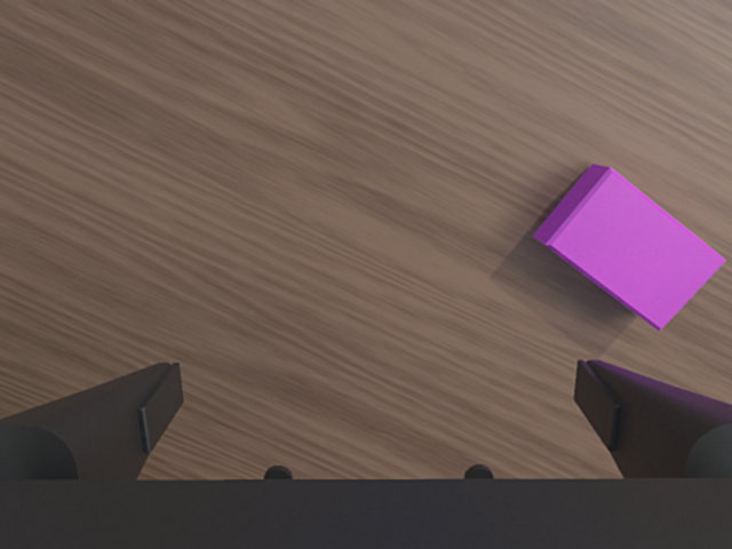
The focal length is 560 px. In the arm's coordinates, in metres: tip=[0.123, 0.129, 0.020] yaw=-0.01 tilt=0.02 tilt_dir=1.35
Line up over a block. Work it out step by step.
Block: at (628, 246)
Going straight down, the gripper lands at: (375, 293)
Error right in the image ≈ 0.091 m
Error up in the image ≈ 0.023 m
Image right, in the arm's axes = (cos(yaw), sin(yaw)) = (cos(-0.01), sin(-0.01)) = (1.000, -0.010)
Image up, in the arm's axes = (-sin(yaw), cos(yaw)) = (0.010, 1.000)
Move = error right × image right + error up × image up = 0.091 × (1.000, -0.010) + 0.023 × (0.010, 1.000) = (0.091, 0.022) m
New position = tip + move = (0.123, 0.129) + (0.091, 0.022) = (0.214, 0.151) m
Length of the move = √(0.091² + 0.022²) = 0.094 m
Already lined up (within 0.02 m)? 0.094 ≥ 0.02, so no
